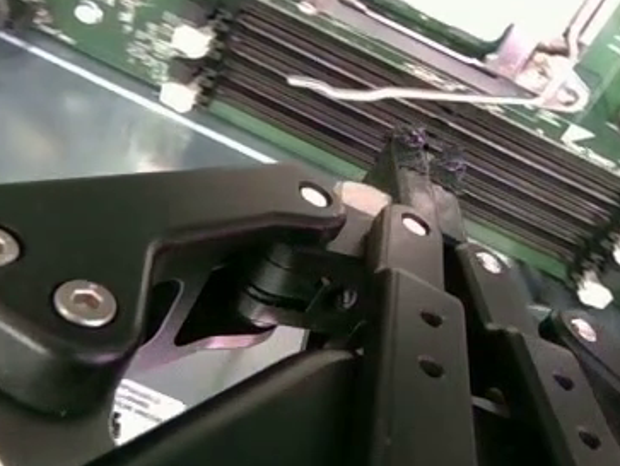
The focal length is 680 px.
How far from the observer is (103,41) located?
22.9 cm

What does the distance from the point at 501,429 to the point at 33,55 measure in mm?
201

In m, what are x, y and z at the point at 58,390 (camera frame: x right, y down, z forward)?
(-0.025, 0.016, 0.070)

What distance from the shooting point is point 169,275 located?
0.302 feet

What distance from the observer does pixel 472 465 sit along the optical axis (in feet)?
0.226

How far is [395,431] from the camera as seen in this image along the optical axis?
2.71 inches

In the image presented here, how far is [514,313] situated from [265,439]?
0.184 ft

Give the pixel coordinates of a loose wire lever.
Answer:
[412,94]

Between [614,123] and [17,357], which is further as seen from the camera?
[614,123]

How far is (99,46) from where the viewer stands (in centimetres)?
23.0

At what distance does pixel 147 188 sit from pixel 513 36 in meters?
0.123

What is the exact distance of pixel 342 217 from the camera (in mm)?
114

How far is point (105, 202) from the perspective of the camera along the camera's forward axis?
8.8 cm

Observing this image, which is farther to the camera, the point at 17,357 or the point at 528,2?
the point at 528,2

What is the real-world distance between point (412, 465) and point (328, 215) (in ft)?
0.171

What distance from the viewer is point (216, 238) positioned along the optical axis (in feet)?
0.311

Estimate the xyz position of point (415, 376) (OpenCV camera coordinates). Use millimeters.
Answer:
(12, 17, 79)

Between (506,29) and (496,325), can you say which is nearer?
(496,325)
